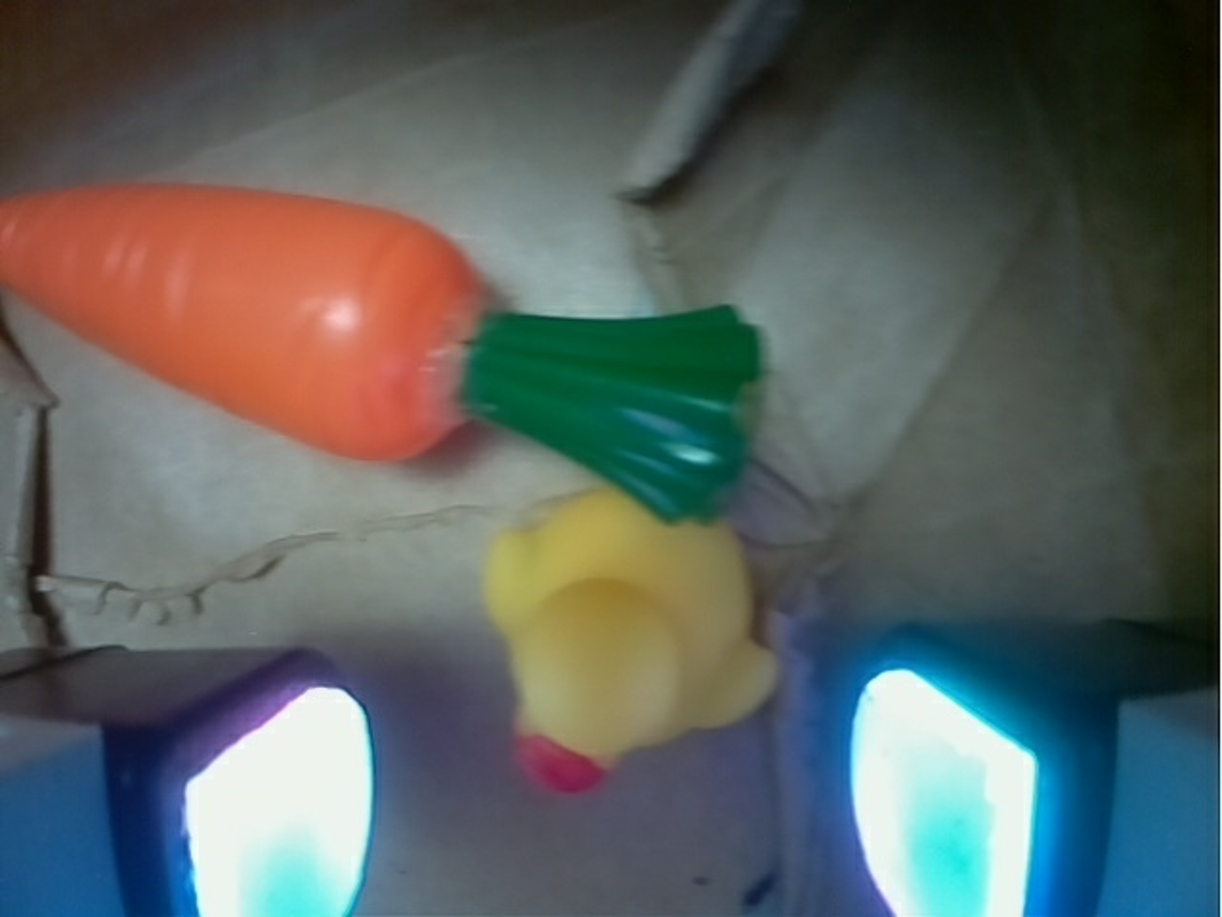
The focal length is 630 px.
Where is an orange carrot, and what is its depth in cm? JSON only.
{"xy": [316, 316], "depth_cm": 6.6}
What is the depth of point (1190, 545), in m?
0.07
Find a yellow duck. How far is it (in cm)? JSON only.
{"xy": [617, 606], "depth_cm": 6.5}
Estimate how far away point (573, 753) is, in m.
0.07
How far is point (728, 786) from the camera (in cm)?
8.5
